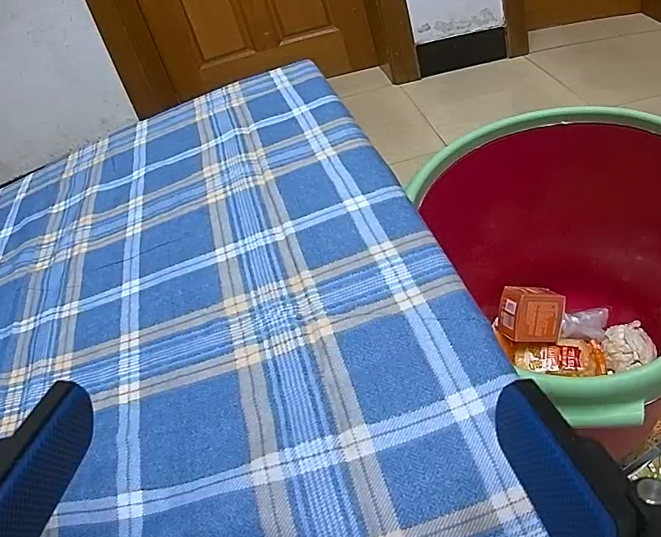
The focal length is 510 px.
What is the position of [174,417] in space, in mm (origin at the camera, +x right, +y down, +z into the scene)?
(-74, 72, 227)

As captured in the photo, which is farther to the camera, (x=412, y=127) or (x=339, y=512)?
(x=412, y=127)

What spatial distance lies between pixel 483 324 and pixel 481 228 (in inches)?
8.30

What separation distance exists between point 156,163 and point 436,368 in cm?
31.7

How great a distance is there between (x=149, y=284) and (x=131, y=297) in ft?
0.045

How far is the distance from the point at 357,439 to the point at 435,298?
81 millimetres

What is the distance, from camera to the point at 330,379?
0.224 metres

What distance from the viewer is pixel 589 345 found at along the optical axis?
1.475ft

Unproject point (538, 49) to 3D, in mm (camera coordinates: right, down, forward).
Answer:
(798, -805, 1657)

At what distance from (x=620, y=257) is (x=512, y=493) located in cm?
33.7

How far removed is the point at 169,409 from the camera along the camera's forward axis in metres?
0.232

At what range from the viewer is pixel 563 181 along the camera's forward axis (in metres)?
0.397

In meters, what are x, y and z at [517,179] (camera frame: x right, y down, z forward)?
(0.159, -0.073, 0.401)

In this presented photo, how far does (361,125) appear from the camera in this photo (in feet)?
5.011

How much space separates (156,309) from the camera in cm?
28.6

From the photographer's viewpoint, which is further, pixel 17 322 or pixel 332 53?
pixel 332 53

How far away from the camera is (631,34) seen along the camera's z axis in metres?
1.635

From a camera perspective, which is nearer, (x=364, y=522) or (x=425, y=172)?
(x=364, y=522)

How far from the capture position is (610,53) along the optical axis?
5.086 ft

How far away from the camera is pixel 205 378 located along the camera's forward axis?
0.790ft

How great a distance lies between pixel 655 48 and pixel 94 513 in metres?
2.135

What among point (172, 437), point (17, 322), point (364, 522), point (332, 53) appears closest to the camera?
point (364, 522)

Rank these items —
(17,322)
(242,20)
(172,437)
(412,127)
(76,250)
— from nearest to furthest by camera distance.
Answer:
(172,437)
(17,322)
(76,250)
(412,127)
(242,20)
